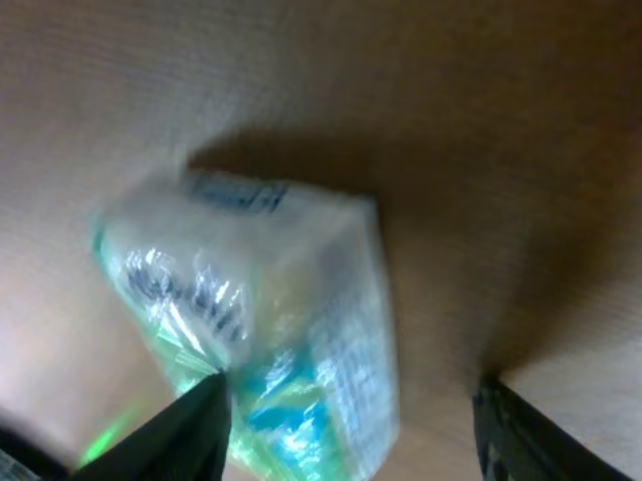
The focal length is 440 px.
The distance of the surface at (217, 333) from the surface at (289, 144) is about 3.9 cm.
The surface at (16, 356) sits 29.2 cm from the camera.
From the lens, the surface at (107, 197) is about 13.0 cm away.
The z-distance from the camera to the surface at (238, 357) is 8.2 cm.
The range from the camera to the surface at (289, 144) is 8.6 cm.
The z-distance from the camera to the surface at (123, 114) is 10.6 cm.
